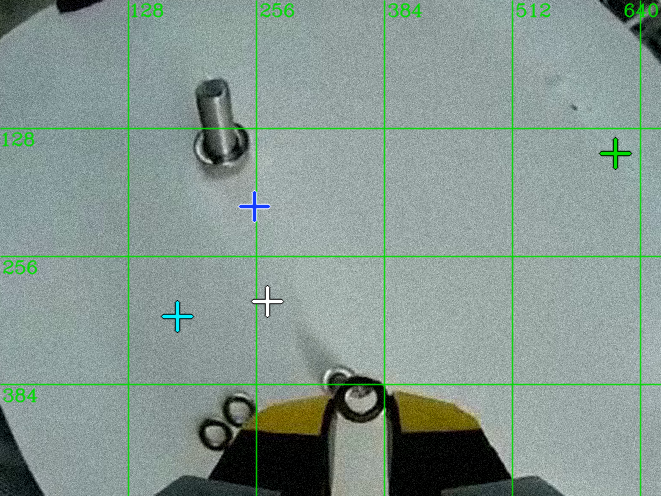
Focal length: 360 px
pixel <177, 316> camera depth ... 186 millimeters.
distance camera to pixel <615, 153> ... 300 millimeters.
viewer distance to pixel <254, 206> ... 215 millimeters.
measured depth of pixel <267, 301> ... 196 millimeters.
